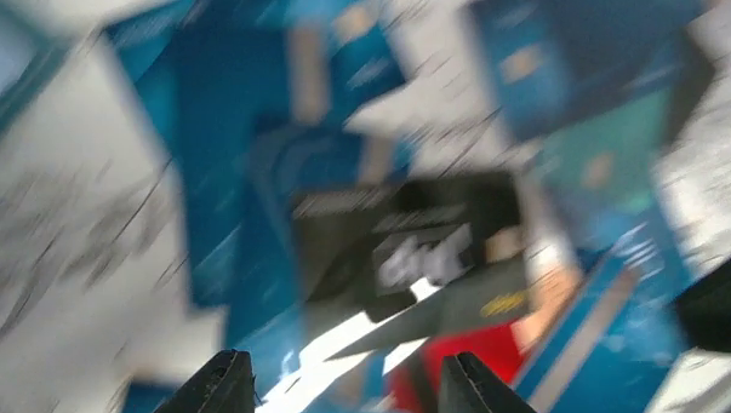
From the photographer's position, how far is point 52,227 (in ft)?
0.45

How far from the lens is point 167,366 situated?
0.481 ft

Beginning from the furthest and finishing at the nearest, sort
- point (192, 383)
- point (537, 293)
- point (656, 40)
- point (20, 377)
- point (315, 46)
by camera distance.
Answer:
point (656, 40) > point (537, 293) > point (315, 46) > point (20, 377) > point (192, 383)

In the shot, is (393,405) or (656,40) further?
(656,40)

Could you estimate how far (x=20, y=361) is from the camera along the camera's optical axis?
0.13m

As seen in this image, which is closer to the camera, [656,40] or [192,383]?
[192,383]

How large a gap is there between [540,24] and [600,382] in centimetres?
13.4

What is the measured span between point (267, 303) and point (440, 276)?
0.191 feet

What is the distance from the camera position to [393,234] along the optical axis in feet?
0.56

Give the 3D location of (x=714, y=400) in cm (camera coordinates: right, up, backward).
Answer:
(14.2, -7.9, -22.2)

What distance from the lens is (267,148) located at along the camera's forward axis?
157 millimetres

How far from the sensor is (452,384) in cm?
8.9

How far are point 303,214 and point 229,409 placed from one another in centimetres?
8.7

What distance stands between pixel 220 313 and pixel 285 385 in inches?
1.18

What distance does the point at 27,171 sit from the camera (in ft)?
0.44

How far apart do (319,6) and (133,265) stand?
9.7 cm

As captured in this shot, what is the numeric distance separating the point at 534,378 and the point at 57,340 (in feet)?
0.50

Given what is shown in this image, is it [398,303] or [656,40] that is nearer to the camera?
[398,303]

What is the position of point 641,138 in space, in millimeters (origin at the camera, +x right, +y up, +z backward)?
(109, 27, -211)

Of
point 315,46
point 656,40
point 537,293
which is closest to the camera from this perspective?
point 315,46

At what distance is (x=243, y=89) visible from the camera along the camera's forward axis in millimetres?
155

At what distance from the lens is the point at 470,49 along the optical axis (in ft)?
0.60

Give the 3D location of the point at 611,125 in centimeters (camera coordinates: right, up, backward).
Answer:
(9.5, 3.1, -20.5)
